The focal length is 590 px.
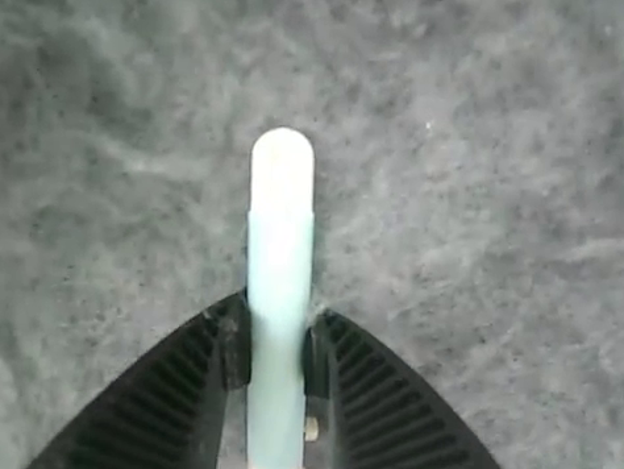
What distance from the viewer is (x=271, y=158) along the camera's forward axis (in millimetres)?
128

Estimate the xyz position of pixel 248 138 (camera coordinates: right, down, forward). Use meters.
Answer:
(-0.014, -0.021, 0.127)

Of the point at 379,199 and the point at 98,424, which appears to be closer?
the point at 98,424

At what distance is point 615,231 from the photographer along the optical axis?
0.446ft

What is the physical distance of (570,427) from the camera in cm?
15.1

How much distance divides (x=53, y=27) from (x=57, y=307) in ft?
0.201

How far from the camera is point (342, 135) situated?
0.128 meters

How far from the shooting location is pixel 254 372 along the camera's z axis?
0.131m

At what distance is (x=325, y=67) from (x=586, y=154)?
0.199 ft

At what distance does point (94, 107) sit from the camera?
0.407 feet

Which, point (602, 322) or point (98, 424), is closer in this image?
point (98, 424)

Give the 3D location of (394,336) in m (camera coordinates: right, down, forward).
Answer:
(0.020, 0.024, 0.142)

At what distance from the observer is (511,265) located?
0.138 m

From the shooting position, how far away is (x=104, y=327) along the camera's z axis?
139 mm

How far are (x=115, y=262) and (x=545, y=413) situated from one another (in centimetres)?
11.1

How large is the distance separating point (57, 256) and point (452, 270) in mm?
90

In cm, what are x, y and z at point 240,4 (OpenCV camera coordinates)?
(-1.4, -4.6, 11.9)

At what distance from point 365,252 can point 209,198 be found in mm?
37

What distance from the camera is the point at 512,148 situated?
12.9cm

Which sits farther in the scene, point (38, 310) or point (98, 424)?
point (38, 310)

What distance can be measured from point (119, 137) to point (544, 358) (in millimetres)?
111
